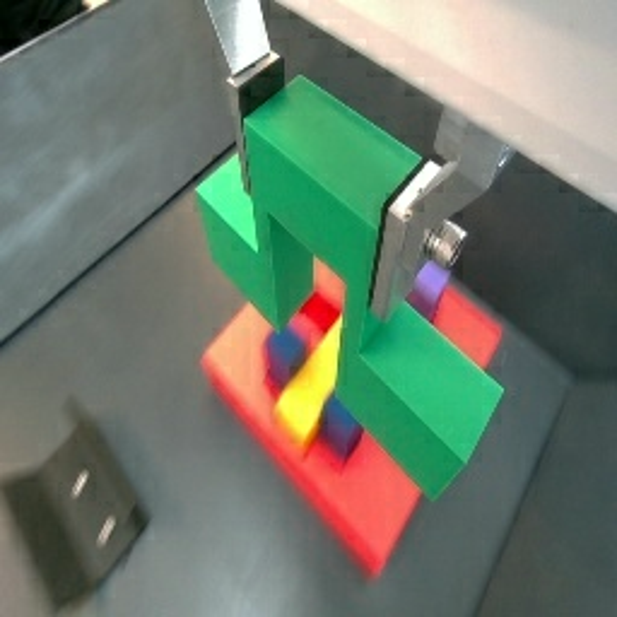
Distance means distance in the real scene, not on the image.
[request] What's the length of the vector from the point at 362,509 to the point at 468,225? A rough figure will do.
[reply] ~278 mm.
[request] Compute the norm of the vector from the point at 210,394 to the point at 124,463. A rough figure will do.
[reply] ~106 mm.
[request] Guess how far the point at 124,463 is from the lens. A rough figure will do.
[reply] ~404 mm.
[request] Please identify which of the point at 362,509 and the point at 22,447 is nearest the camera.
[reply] The point at 362,509.
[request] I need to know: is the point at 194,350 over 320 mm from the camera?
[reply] Yes.
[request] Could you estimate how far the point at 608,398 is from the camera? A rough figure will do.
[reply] ~391 mm.
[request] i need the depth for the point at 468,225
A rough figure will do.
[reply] ~445 mm.
